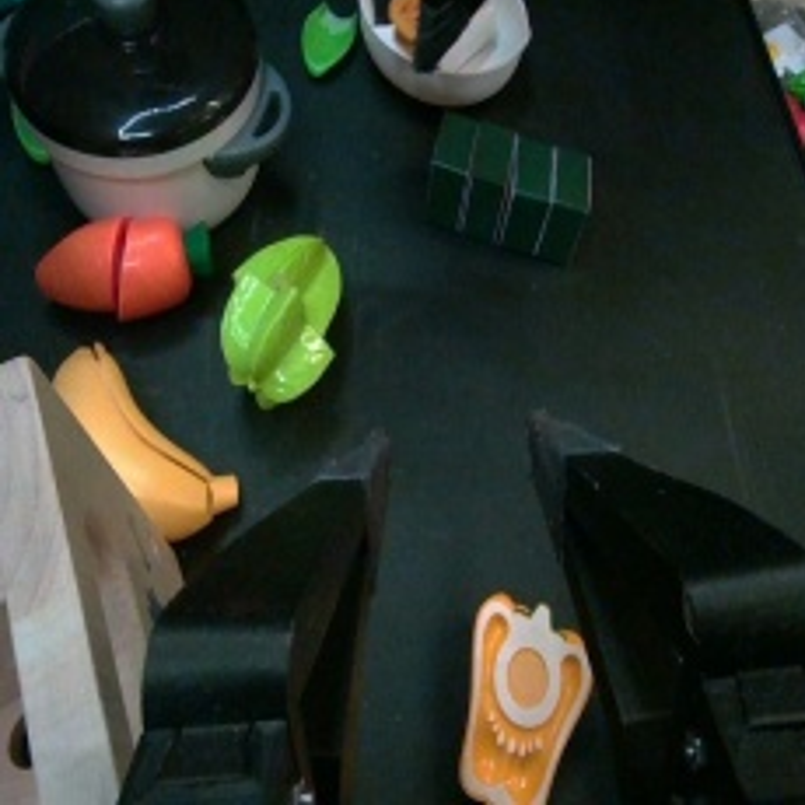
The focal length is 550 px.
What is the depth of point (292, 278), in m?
0.260
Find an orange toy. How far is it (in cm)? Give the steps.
Pixel: (533, 680)
Edges: (472, 697), (583, 708)
Apparent size = √((583 - 472)² + (708 - 697)²) = 112 px
Actual size ≈ 4.3 cm
Depth = focal length × actual size / apparent size = 550 × 4.3 / 112 = 21.1 cm
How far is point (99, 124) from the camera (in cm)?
24.1
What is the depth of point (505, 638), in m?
0.216
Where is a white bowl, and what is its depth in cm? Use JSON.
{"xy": [491, 43], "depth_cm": 38.2}
